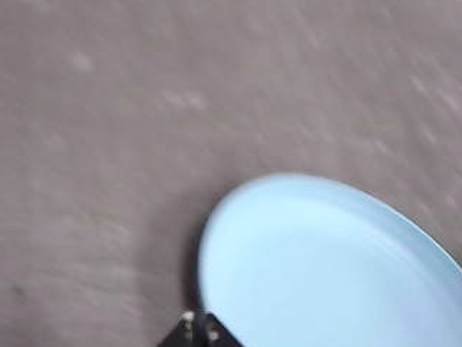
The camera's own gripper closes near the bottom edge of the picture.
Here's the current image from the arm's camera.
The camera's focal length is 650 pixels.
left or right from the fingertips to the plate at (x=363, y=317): right
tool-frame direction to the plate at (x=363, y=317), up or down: down
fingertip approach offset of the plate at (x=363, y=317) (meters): 0.23
